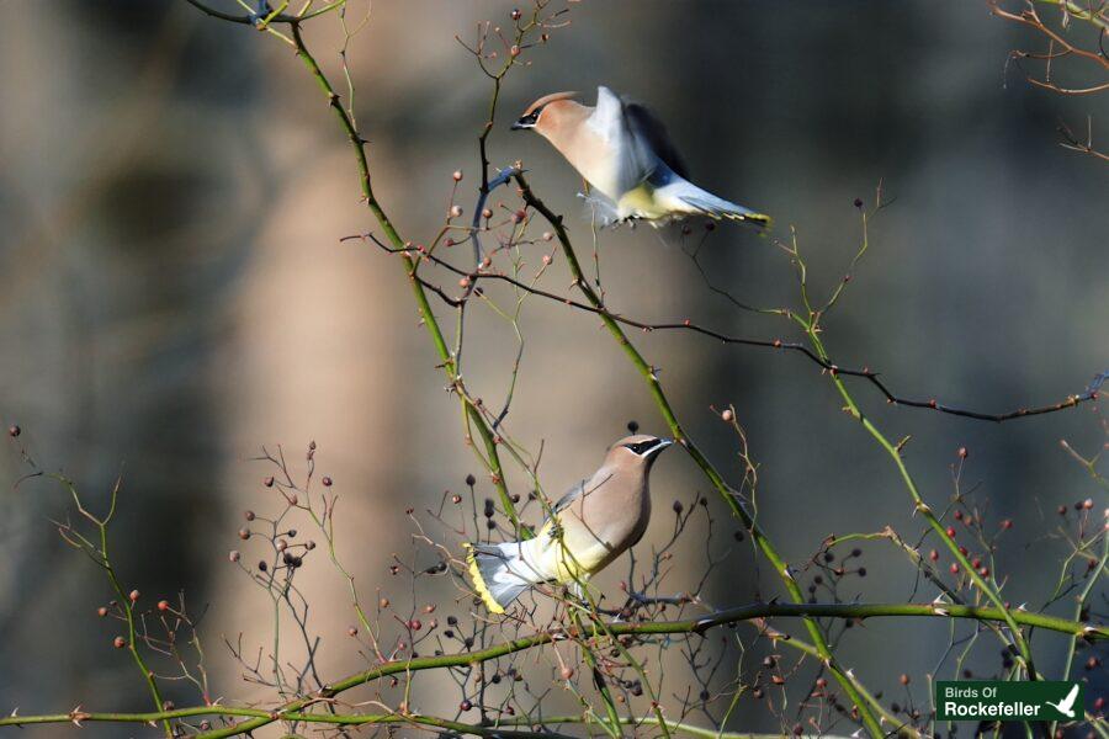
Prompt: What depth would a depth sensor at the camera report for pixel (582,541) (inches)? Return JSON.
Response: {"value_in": 44.2}

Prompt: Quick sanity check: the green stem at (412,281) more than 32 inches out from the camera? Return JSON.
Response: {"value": true}

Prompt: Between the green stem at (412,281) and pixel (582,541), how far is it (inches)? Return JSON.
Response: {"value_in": 7.4}

